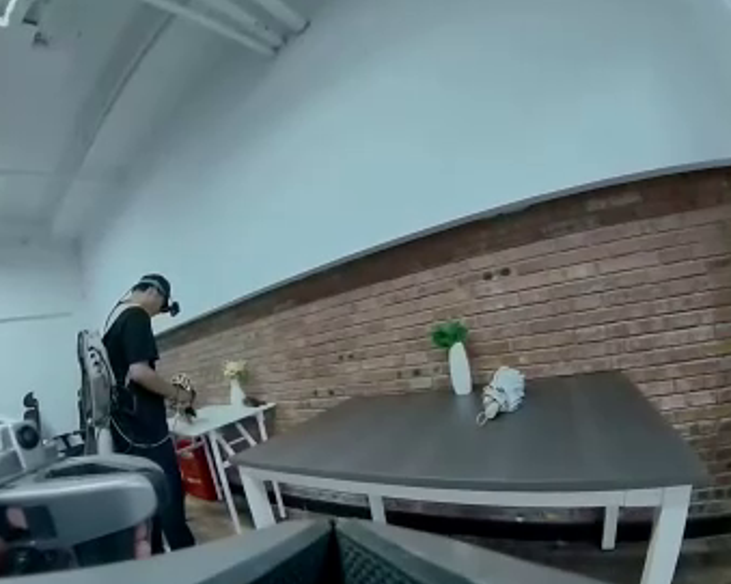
the spot at pixel 160,401 further than 100 cm from cam
yes
how much further is the spot at pixel 279,238 than the spot at pixel 438,348 from the cam
I need it in centimetres.
That's about 31 cm.
From this vantage point, how far off is the spot at pixel 509,276? I need it in centimetres.
Close to 128 cm.
Camera distance of the spot at pixel 367,343? I need it in centimetres.
159 cm, roughly.
depth of the spot at pixel 246,177
I need it in centimetres.
It's 186 cm away.
What's the as-the-crow-flies distance from the spot at pixel 438,348 to the spot at pixel 279,238? I need it in centimetres.
They're about 100 cm apart.
